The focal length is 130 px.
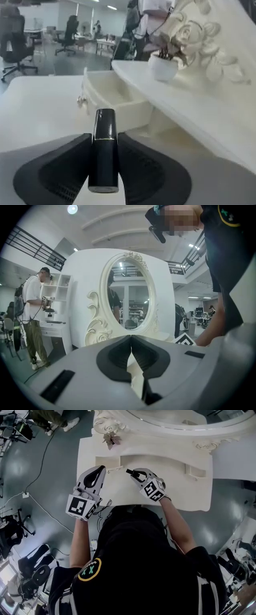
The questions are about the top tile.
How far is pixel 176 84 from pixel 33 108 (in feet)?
1.013

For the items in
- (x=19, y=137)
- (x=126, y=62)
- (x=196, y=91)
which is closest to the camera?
(x=19, y=137)

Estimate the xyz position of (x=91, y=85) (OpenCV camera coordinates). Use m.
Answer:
(-0.062, -0.027, 0.208)

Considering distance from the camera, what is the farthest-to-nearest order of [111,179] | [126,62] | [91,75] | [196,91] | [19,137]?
[126,62], [91,75], [196,91], [19,137], [111,179]

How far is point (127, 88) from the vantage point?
288 millimetres

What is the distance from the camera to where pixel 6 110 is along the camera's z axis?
0.202 metres

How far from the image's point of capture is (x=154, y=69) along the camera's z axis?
9.31 inches

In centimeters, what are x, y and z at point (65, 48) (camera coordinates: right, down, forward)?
(-174.1, -147.1, 302.0)

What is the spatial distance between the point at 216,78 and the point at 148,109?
143 millimetres

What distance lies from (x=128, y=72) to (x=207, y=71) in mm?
163

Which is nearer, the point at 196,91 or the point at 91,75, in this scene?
the point at 196,91

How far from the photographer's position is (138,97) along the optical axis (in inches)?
9.50

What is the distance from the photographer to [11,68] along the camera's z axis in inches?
65.25

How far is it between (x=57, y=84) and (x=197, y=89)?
0.367m

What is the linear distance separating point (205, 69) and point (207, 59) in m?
0.019

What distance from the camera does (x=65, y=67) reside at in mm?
2430

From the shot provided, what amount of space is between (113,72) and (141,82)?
99 mm

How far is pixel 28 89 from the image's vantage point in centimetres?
28.5

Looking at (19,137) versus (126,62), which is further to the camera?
(126,62)

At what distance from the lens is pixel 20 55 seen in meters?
1.455

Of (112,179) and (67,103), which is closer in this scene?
(112,179)

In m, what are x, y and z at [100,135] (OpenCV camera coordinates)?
(-0.023, 0.030, 0.112)

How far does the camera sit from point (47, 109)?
0.803 feet
